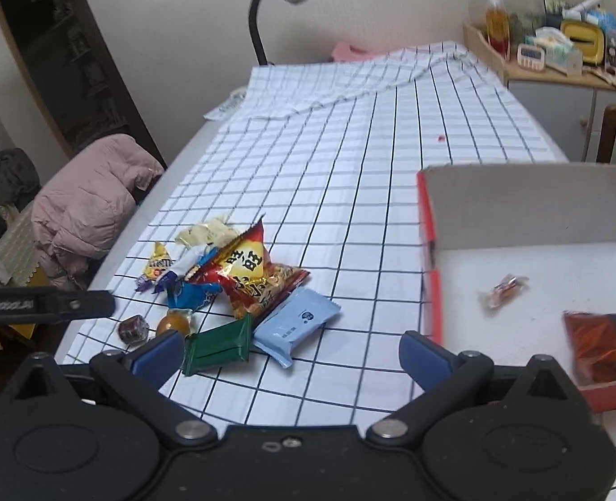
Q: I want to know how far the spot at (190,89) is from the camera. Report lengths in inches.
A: It's roughly 43.4 in from the lens.
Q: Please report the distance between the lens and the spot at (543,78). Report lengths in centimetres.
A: Looks like 59.0 cm.
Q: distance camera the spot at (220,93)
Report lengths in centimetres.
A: Somewhere near 110.6 cm.
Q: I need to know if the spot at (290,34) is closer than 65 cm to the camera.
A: No
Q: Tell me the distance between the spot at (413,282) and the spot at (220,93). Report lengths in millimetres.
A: Roughly 1073 mm in a straight line.
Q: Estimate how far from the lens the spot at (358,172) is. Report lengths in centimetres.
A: Around 50.4 cm.
